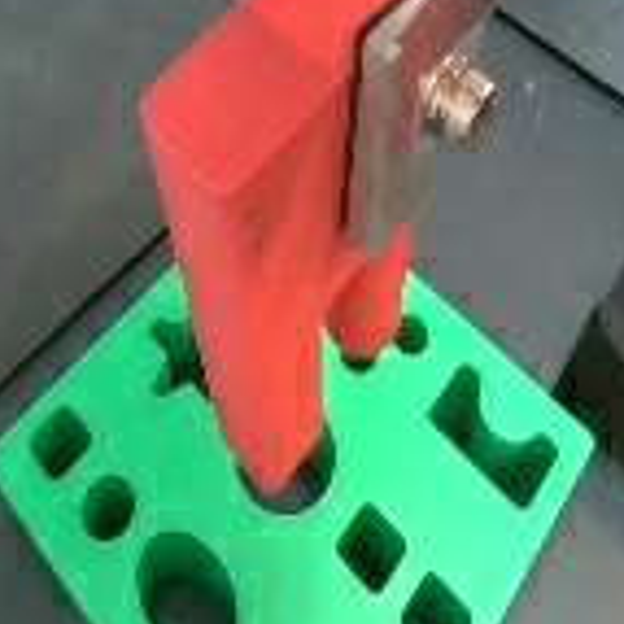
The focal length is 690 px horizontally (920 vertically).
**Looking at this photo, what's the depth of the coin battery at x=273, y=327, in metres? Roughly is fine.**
This image doesn't seem to have a coin battery in it.

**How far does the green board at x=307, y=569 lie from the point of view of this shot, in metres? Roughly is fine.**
Estimated at 0.33 m.

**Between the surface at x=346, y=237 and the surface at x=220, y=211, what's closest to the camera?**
The surface at x=220, y=211 is the nearer one.

